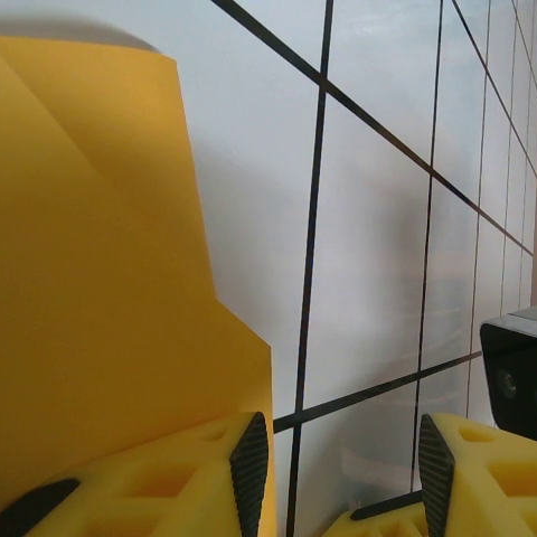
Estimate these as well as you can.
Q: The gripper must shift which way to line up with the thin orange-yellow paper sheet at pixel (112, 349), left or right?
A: My answer: left.
